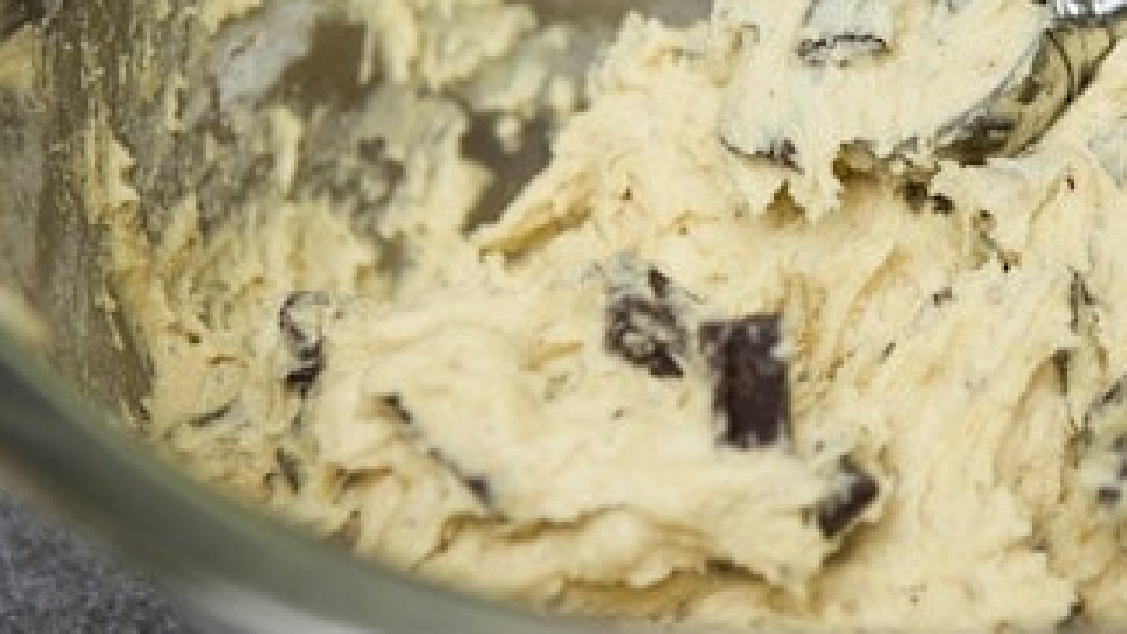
The actual length of the dark chocolate piece in dough at (x=747, y=380) is close to 0.015 m.
The breadth of the dark chocolate piece in dough at (x=747, y=380) is about 0.008 m.
From where the picture was taken, the dark chocolate piece in dough at (x=747, y=380) is about 0.329 m away.
